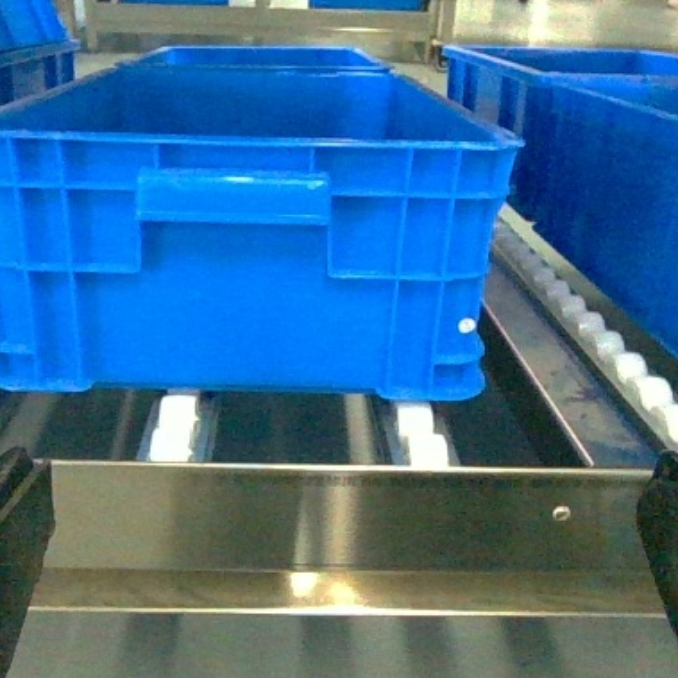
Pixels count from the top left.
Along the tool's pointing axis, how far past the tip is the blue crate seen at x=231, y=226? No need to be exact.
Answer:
Approx. 29 centimetres.
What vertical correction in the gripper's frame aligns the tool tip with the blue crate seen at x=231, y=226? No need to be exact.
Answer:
You'd move 11 centimetres down.
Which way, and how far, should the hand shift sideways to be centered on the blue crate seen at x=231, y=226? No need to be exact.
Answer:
Maybe 4 centimetres left.
